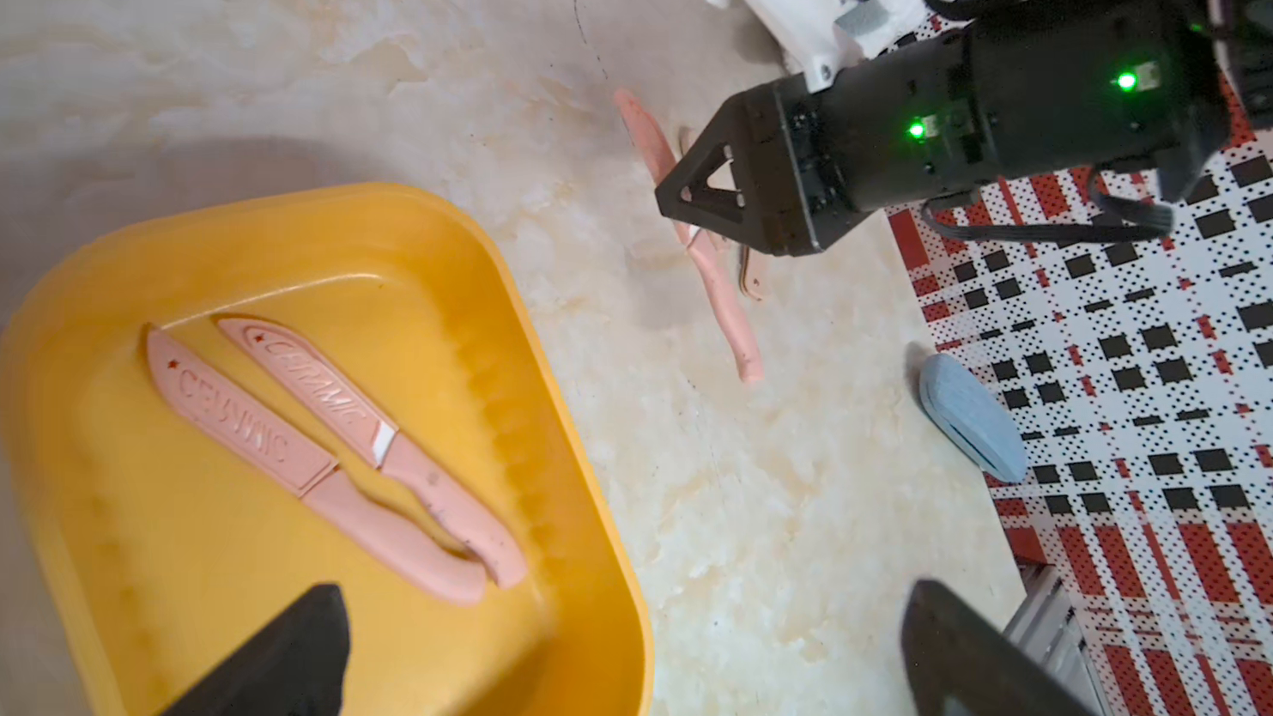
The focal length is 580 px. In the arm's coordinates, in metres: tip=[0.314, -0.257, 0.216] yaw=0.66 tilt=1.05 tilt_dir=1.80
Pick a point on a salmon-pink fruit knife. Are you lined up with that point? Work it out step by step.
Salmon-pink fruit knife: at (279, 349)
Where the gripper would land if it went straight down: (341, 590)
Error right in the image ≈ -0.043 m
Error up in the image ≈ 0.089 m
Image right, in the arm's axes = (cos(yaw), sin(yaw)) = (cos(0.66), sin(0.66)) = (0.790, 0.613)
Image up, in the arm's axes = (-sin(yaw), cos(yaw)) = (-0.613, 0.790)
Move = error right × image right + error up × image up = -0.043 × (0.790, 0.613) + 0.089 × (-0.613, 0.790) = (-0.089, 0.044) m
New position = tip + move = (0.314, -0.257) + (-0.089, 0.044) = (0.225, -0.213) m
Length of the move = √((-0.089)² + 0.044²) = 0.099 m
Lined up (within 0.02 m)? 0.099 ≥ 0.02, so no
